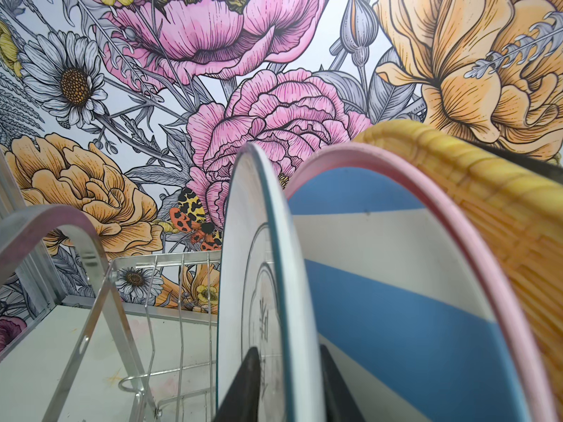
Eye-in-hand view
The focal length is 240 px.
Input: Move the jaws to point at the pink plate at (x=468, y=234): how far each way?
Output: right 5.4 centimeters, up 5.4 centimeters
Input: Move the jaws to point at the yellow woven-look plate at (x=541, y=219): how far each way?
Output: right 9.0 centimeters, up 5.2 centimeters
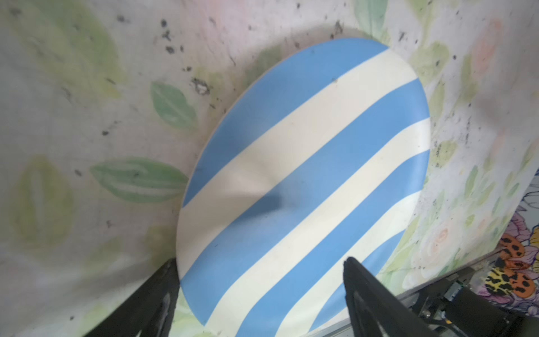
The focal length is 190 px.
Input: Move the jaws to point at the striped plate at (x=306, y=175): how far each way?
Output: right 2.7 centimeters, up 3.1 centimeters
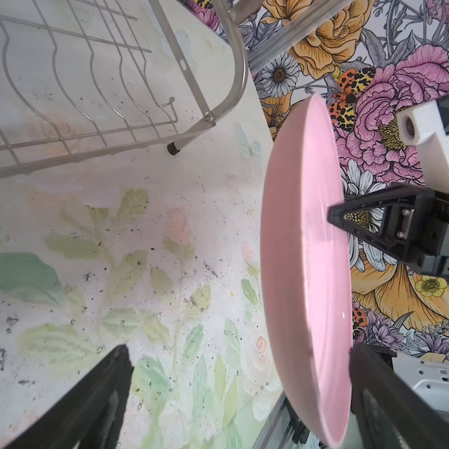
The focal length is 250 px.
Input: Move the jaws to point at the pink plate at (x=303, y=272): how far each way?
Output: right 2.7 centimeters, up 1.9 centimeters
